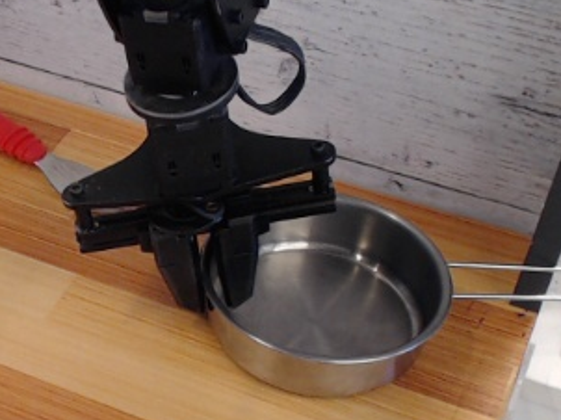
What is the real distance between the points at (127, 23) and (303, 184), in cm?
10.8
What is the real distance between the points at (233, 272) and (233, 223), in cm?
2.6
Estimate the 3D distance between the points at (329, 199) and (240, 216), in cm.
3.6
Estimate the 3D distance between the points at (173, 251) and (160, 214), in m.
0.015
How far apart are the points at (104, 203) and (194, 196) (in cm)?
3.4
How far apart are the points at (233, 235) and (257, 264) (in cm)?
2.2
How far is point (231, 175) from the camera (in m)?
0.413
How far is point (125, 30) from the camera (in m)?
0.371
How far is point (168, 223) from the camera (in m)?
0.432
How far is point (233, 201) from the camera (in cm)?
43.1
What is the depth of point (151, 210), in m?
0.433
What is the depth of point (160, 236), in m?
0.430
